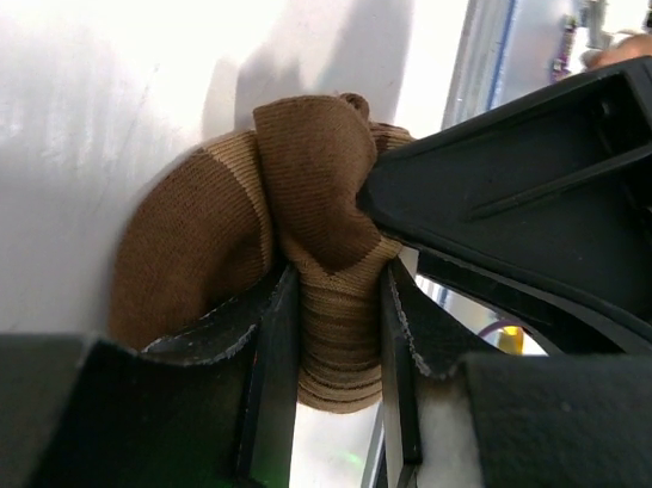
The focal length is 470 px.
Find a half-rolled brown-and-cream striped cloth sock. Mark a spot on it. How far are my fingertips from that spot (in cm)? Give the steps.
Where the fingertips would meet: pixel (345, 260), depth ≈ 14.9 cm
Half-rolled brown-and-cream striped cloth sock: pixel (200, 240), depth ≈ 10.5 cm
Forward = object depth - fingertip depth = 10.5 - 14.9 = -4.4 cm
Right of the fingertips ≈ -3.1 cm
Down from the fingertips ≈ -1.0 cm
Total distance = sqrt(forward^2 + right^2 + down^2) = sqrt((-4.4)^2 + (-3.1)^2 + (-1.0)^2) = 5.5 cm
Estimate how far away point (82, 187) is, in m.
0.09
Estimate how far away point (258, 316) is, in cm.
9.0
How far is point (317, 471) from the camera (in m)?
0.23
